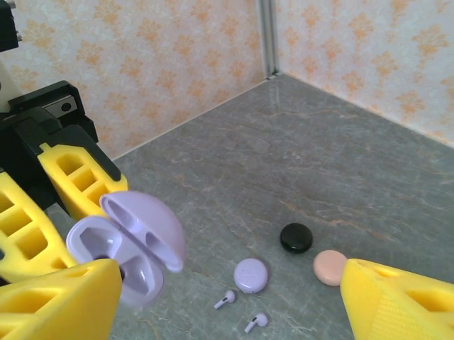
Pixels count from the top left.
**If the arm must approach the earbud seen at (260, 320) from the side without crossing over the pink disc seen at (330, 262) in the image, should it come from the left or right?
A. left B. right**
A

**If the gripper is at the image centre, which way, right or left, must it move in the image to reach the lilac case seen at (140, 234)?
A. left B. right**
A

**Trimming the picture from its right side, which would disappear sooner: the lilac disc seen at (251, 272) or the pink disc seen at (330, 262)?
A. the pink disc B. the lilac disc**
A

